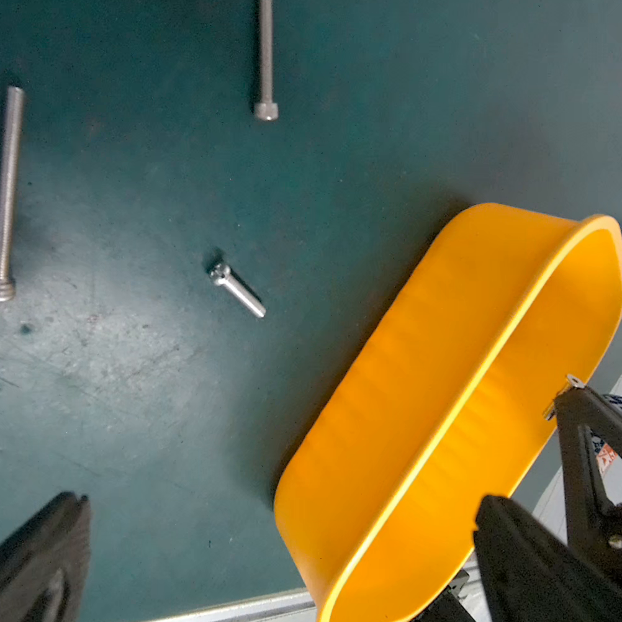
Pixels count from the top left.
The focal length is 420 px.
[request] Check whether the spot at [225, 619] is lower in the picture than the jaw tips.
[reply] Yes.
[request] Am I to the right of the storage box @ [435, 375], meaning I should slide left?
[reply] No.
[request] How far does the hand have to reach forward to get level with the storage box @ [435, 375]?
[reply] 0.087 meters.
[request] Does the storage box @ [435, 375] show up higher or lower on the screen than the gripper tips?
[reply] Higher.
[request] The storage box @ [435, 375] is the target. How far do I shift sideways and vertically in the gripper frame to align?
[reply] Right by 0.067 meters, down by 0.030 meters.
